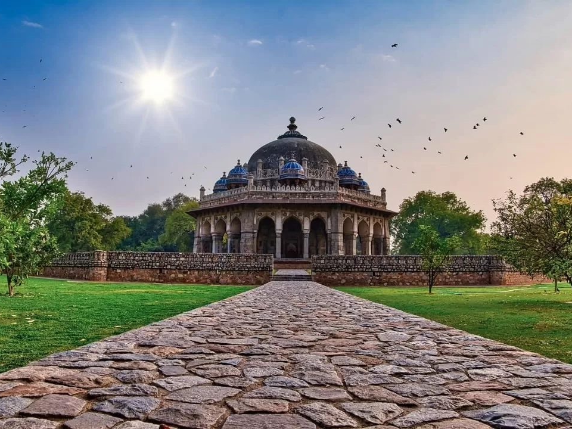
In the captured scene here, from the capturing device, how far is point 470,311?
7801mm

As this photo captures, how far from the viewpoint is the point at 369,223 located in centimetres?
3068

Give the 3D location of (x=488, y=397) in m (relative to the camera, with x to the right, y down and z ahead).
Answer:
(1.06, 0.96, 2.35)

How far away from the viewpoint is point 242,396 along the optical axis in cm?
234

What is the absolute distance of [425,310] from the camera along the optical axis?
26.0 ft

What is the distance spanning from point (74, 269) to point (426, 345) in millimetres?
19226

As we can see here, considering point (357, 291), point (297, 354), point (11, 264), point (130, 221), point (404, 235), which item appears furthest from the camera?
point (130, 221)

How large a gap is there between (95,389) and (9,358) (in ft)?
4.69

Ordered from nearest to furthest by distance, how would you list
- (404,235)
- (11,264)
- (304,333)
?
1. (304,333)
2. (11,264)
3. (404,235)

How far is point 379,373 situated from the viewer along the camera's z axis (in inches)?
113

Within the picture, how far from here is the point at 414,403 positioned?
2259 mm

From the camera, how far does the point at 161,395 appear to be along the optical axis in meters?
2.33

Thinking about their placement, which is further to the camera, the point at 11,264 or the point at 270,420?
the point at 11,264

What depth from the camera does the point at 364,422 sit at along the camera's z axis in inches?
77.8

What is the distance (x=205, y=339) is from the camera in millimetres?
4085

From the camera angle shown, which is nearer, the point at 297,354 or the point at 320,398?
the point at 320,398

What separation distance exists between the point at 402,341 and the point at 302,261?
2097 centimetres

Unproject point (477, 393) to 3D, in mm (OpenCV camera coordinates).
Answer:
(1032, 964, 2427)

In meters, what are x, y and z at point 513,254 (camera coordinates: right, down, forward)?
(5.89, 1.03, 11.69)

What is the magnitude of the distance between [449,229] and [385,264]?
26.2 m

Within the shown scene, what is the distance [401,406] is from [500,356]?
5.44ft

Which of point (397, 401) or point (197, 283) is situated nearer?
point (397, 401)

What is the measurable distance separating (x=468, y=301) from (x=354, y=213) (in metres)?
19.0
